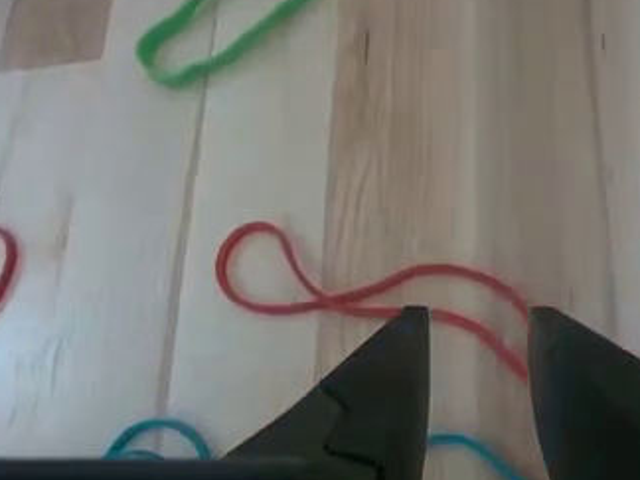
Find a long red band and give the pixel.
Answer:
[376,287]

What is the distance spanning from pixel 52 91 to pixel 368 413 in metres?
0.209

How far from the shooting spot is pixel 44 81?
241 millimetres

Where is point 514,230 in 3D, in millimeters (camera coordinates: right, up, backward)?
(52, 3, -164)

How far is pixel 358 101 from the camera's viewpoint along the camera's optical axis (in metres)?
0.192

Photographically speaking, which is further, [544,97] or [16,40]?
[16,40]

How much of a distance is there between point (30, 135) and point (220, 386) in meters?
0.117

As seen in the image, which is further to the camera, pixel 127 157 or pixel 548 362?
pixel 127 157

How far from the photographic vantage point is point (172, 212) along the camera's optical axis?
20.6 centimetres

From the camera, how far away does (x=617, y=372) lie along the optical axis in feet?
0.244

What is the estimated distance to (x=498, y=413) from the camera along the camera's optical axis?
15.4 centimetres

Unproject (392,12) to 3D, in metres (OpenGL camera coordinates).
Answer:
(0.023, 0.071, -0.196)

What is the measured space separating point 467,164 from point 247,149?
0.226 feet

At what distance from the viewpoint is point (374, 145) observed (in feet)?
0.612

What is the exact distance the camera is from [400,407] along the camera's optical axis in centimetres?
7.0

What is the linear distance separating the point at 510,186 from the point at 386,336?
9.2 cm

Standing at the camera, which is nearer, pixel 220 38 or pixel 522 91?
pixel 522 91

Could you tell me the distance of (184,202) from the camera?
0.206m
